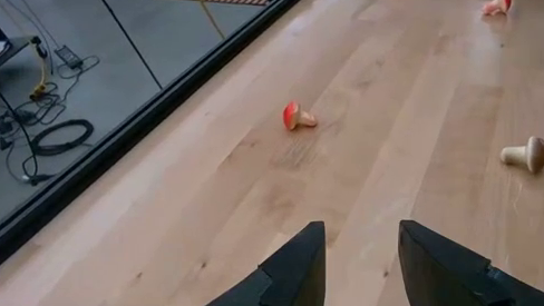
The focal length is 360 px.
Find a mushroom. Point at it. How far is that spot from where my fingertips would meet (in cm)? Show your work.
Where the fingertips would meet: at (360, 243), depth ≈ 11.0 cm
Mushroom: at (531, 155), depth ≈ 29.3 cm
Forward = object depth − fingertip depth = 29.3 − 11.0 = 18.3 cm
Right of the fingertips ≈ 15.6 cm
Down from the fingertips ≈ -4.0 cm
Total distance = √(forward² + right² + down²) = √(18.3² + 15.6² + (-4.0)²) = 24.4 cm
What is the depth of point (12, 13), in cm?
327.1
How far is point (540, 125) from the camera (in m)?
0.34
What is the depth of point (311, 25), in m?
0.55
